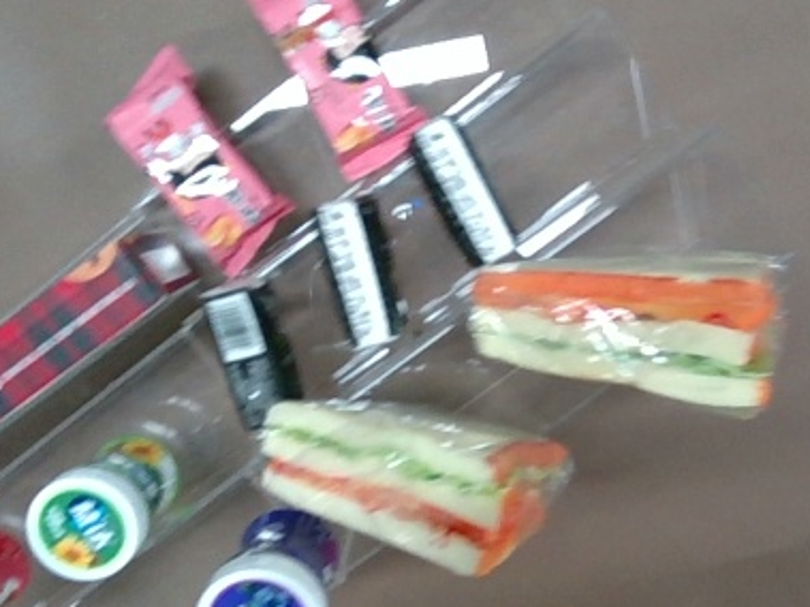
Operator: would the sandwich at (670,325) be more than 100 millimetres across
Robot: no
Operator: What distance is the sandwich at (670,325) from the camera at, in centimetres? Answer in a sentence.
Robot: The sandwich at (670,325) lies at roughly 32.8 centimetres from the camera.
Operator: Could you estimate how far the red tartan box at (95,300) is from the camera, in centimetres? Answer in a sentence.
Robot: The camera sees the red tartan box at (95,300) at a depth of 44.0 centimetres.
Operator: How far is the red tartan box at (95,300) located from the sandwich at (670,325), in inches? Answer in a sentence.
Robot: The Euclidean distance from the red tartan box at (95,300) to the sandwich at (670,325) measures 11.9 inches.
